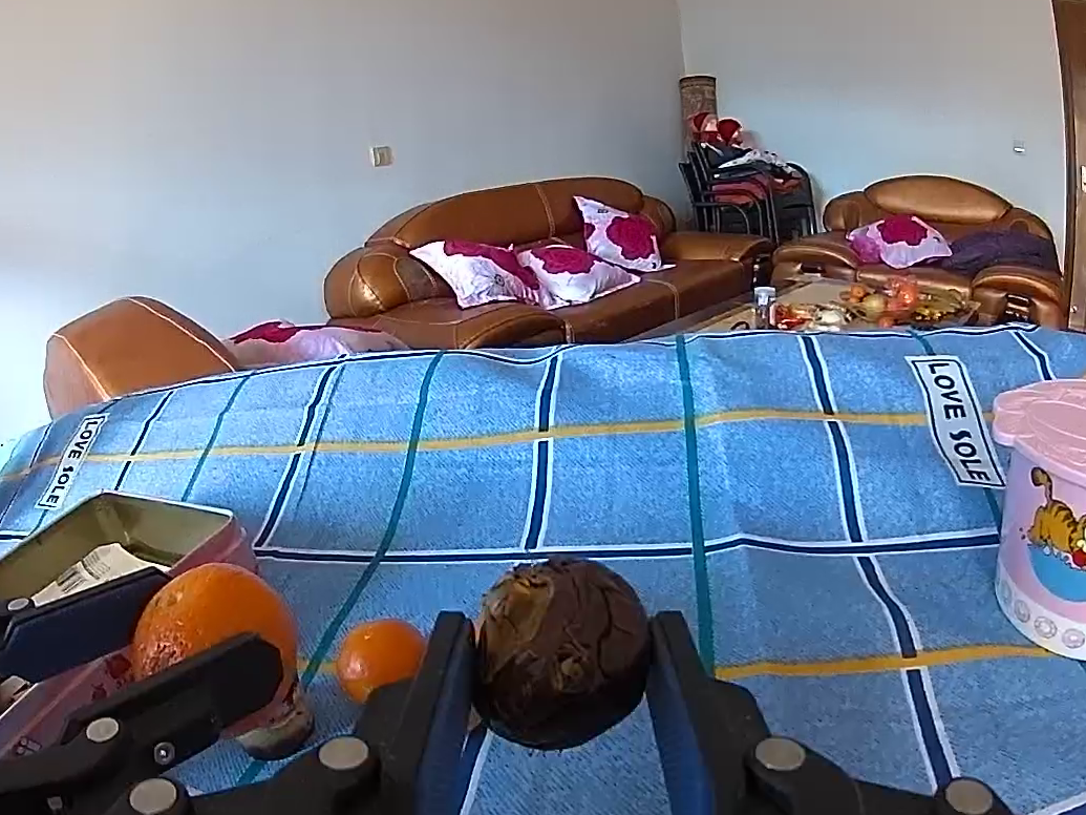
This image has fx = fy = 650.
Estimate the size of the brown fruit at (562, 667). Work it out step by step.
Real span ≈ 3.5 cm
Edge pixels: (562, 559), (562, 750)
Apparent span = 750 − 559 = 191 px
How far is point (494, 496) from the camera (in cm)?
34.0
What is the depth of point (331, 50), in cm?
221.0
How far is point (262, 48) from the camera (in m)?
2.003
